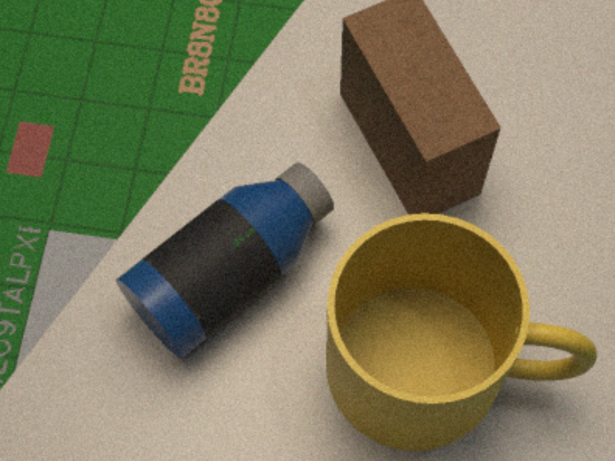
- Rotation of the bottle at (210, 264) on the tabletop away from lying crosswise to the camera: 41°
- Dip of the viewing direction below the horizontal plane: 66°
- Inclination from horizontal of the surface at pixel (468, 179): 90°
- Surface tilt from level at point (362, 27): 0°
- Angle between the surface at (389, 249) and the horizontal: 90°
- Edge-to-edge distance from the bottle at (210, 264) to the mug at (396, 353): 3cm
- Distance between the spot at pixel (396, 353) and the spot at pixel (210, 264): 10cm
